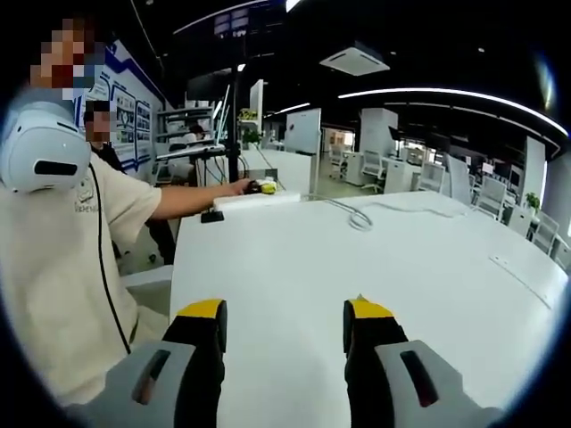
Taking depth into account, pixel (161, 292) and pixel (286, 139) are 9.9 ft apart.
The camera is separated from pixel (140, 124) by 7.7 ft.
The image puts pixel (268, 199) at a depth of 1.6 ft.
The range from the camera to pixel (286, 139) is 9.6 ft.
